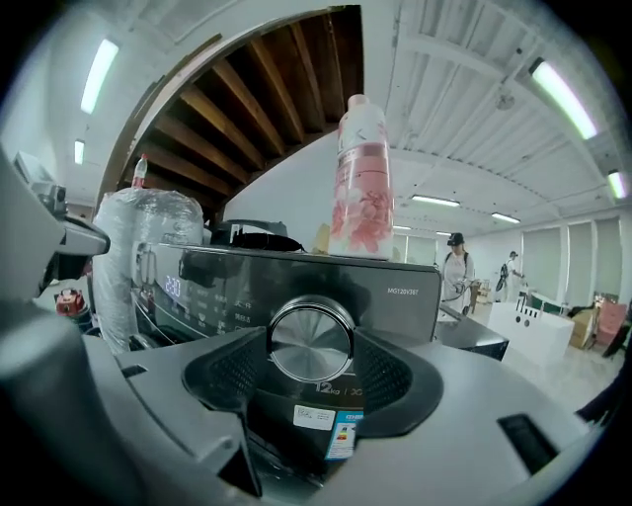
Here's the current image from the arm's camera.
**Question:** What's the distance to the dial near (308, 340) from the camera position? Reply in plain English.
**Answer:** Roughly 90 mm.

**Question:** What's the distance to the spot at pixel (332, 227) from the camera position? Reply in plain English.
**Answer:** Roughly 151 mm.

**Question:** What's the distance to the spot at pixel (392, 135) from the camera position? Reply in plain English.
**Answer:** Roughly 1629 mm.

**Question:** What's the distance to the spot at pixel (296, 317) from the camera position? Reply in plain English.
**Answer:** Roughly 92 mm.

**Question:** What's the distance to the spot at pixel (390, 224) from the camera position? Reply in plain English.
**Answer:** Roughly 120 mm.

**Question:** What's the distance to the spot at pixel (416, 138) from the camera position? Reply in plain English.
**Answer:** Roughly 1553 mm.

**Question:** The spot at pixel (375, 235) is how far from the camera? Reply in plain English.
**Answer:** Estimated at 117 mm.

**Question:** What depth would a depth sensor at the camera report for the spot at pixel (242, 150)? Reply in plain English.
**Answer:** I'd say 1191 mm.

